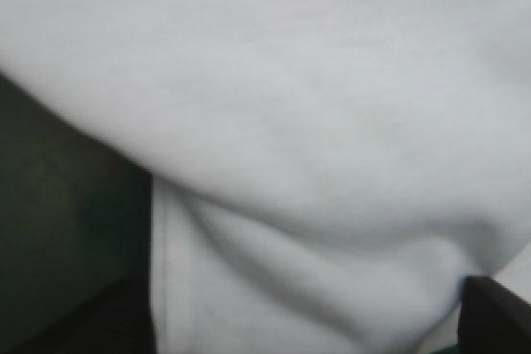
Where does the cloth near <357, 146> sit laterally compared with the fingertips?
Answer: Should be 0.010m to the right.
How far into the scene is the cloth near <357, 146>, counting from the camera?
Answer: Somewhere near 0.104m.
